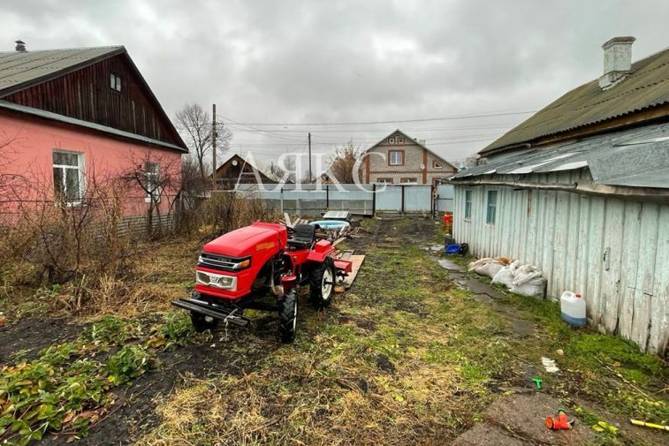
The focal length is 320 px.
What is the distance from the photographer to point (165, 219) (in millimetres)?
10597

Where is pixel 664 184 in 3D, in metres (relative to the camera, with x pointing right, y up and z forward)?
(2.74, 0.34, 2.79)

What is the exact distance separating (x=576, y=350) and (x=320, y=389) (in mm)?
2788

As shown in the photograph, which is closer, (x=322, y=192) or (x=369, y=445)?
(x=369, y=445)

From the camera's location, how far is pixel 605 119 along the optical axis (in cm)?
638

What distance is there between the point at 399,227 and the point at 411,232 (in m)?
1.33

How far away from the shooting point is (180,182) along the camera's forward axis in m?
10.7

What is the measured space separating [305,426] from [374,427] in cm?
48

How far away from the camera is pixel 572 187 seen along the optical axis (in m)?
4.11

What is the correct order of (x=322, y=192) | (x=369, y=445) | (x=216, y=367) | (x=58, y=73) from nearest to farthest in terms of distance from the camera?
1. (x=369, y=445)
2. (x=216, y=367)
3. (x=58, y=73)
4. (x=322, y=192)

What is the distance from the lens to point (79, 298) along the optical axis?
4.28 m

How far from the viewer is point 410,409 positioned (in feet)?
8.39

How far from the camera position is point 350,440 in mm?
2224

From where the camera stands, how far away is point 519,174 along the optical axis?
5526 mm

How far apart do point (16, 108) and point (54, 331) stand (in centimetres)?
571

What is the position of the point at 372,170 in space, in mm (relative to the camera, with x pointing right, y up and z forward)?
(3545, 5166, 30644)

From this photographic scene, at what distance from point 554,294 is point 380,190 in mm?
13001

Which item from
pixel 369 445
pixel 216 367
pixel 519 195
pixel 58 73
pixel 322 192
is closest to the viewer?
pixel 369 445

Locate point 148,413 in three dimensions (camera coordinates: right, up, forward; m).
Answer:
(-1.38, -1.40, 2.40)

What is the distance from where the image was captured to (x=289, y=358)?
323 cm

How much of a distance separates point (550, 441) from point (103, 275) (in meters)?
5.58

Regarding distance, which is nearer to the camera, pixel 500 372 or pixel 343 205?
pixel 500 372
